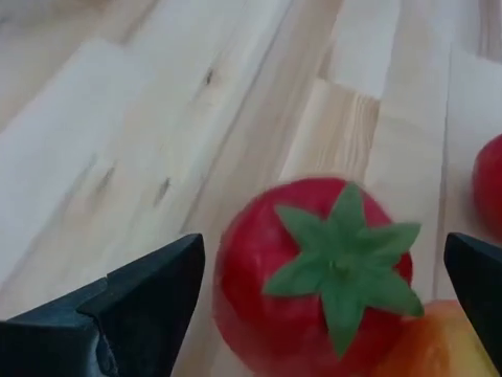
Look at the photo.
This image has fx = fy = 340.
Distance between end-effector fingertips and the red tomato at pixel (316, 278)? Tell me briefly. The separation between the fingertips and the red tomato at pixel (316, 278) measures 0.019 m.
